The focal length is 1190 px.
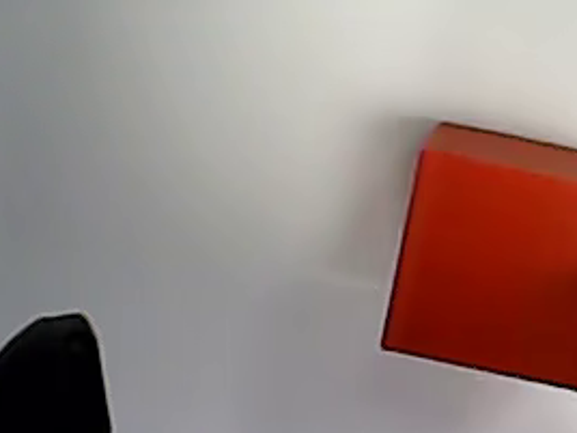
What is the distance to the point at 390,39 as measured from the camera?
0.13 m

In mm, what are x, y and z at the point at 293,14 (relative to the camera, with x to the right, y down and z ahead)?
(0, -23, 133)

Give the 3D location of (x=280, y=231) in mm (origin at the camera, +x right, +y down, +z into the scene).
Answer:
(-1, 2, 138)

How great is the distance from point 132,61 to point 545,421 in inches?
2.53

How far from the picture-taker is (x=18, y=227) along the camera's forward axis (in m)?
0.15

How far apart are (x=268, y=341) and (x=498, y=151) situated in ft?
0.13

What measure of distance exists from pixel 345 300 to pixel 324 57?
0.03m

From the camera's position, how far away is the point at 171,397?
145mm

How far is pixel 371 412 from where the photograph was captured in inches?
5.48

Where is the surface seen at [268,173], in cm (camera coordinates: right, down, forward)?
(-0.2, -0.5, 13.7)

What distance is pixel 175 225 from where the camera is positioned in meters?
0.14

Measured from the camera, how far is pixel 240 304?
0.14 m

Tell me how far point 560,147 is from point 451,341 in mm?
26

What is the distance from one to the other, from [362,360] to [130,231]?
32 mm

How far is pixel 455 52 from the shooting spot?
0.13m

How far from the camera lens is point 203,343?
0.14 m

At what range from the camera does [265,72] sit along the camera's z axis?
0.14m

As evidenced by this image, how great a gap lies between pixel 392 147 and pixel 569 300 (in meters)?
0.03
